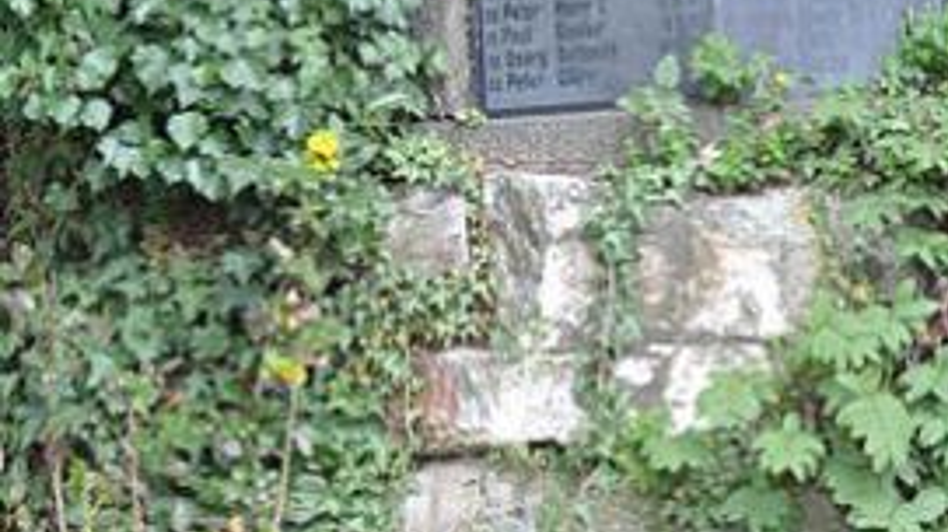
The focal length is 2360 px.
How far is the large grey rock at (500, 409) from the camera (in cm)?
546.5
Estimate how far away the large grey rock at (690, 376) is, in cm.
543.0
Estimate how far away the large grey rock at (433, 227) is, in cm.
559.8
